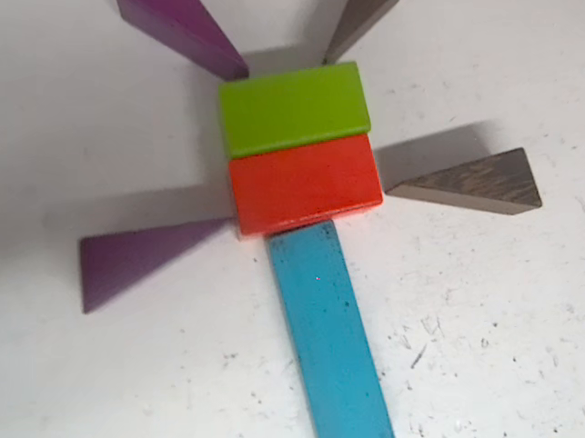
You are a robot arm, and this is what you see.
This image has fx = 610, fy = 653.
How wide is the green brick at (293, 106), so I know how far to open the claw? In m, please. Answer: 0.029
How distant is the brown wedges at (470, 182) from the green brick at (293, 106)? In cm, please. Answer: 8.1
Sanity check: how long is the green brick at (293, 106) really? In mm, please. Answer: 61
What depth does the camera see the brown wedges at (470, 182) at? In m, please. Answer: 0.262
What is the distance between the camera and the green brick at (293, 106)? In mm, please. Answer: 255
